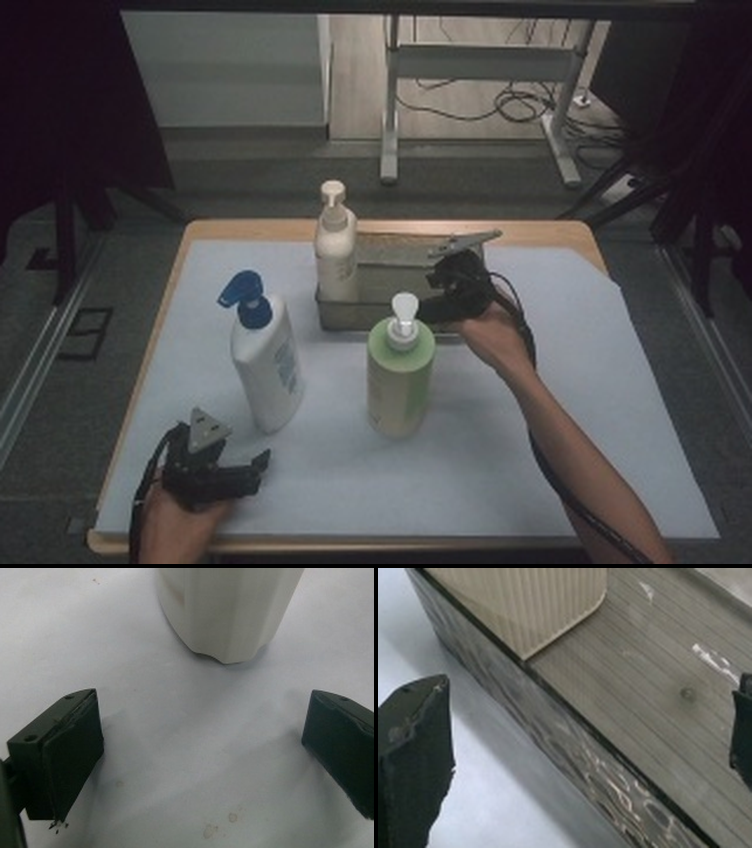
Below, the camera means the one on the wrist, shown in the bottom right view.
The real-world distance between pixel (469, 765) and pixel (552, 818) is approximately 49 millimeters.
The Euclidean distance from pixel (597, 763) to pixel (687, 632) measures 129 millimeters.
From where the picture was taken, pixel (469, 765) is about 221 millimeters away.
